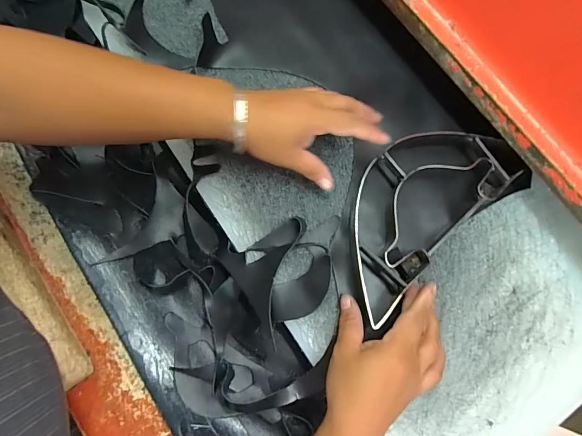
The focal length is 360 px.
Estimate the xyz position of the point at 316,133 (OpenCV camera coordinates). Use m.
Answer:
(0.025, -0.081, 0.347)

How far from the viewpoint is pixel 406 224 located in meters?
0.404

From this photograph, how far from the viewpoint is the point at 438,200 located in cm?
41.3

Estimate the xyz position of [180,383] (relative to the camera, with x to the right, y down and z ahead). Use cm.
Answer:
(-11.1, 16.7, 36.6)

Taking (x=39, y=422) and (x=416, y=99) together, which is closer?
(x=39, y=422)

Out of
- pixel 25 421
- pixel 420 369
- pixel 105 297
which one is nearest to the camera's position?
pixel 25 421

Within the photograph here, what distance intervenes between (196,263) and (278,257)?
9.7 cm

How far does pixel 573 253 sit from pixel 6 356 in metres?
0.531

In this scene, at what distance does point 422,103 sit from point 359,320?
0.944 feet

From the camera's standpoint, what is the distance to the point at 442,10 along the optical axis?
0.385 metres

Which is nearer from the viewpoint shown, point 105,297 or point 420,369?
point 420,369

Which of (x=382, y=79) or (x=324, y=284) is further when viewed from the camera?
(x=382, y=79)

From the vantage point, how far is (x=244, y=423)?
0.370m

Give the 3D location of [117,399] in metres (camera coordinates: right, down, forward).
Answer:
(-0.174, 0.182, 0.363)

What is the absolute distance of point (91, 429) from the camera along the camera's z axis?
35.4 cm

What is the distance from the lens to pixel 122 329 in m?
0.369

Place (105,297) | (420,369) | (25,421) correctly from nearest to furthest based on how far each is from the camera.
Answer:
(25,421) < (420,369) < (105,297)

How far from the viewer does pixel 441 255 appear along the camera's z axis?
1.300 feet

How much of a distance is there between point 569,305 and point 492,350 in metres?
0.101

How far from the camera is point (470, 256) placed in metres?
0.397

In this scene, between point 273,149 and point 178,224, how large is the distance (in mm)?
150

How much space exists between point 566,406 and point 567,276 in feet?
0.433

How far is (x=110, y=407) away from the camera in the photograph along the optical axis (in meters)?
0.361
